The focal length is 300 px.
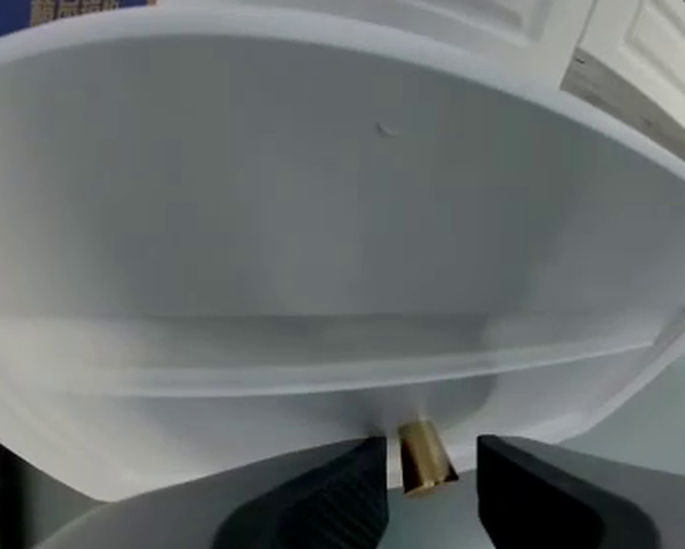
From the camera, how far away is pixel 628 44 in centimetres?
18.4

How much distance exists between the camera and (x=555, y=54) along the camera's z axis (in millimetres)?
209

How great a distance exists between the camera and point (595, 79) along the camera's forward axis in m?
0.242

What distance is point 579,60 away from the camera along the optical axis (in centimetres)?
22.1

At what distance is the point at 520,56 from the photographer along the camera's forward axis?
0.710 feet

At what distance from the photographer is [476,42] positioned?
8.43 inches

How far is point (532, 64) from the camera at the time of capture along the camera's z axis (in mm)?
219

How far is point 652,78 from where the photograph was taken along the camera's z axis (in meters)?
0.199

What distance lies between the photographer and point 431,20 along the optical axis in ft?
0.680
